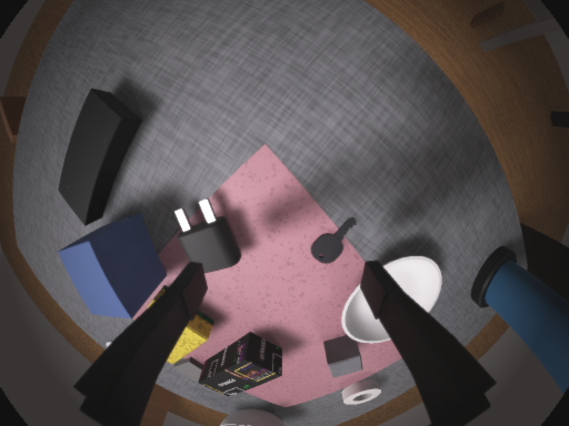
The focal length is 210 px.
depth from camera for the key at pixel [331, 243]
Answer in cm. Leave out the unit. 15.5
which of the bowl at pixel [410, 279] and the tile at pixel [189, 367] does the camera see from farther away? tile
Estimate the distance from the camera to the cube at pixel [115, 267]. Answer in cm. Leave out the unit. 10.8
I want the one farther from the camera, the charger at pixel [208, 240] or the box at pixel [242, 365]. box
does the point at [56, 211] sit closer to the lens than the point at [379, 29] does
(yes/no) No
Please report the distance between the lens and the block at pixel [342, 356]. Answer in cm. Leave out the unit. 16.4
